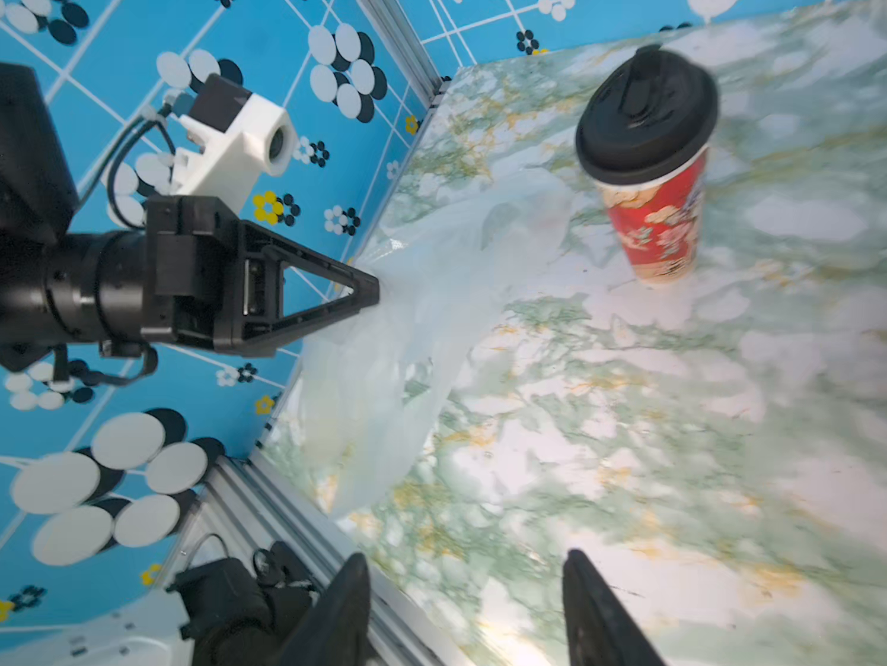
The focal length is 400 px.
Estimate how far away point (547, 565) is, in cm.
34.9
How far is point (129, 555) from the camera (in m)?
0.565
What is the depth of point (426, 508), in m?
0.425
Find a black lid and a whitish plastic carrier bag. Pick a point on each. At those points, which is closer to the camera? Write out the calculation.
Black lid: pixel (647, 120), depth: about 25.5 cm
Whitish plastic carrier bag: pixel (521, 213), depth: about 51.0 cm
Compare the depths: 25.5 < 51.0
Closer: black lid
